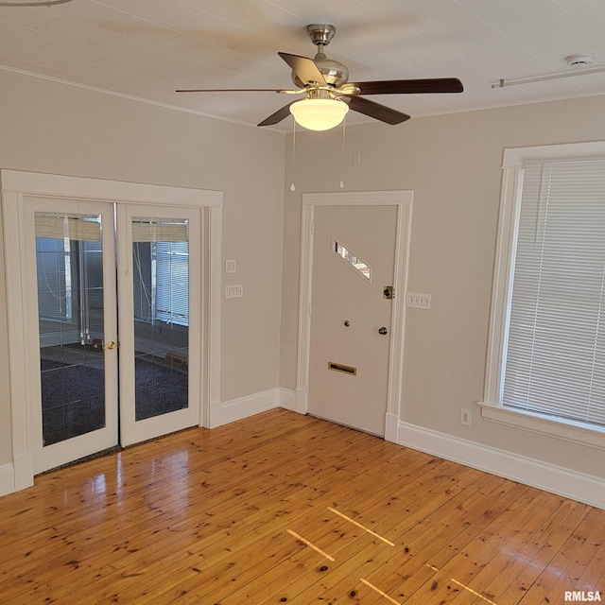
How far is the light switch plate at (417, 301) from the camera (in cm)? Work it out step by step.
Edges: (406, 299), (431, 302)
Real size ≈ 20.6 cm
Size in the image = √((431 - 406)² + (302 - 299)²) = 25 px
Focal length ≈ 520 px
Distance = focal length × real size / size in the image = 520 × 20.6 / 25 = 428.5 cm
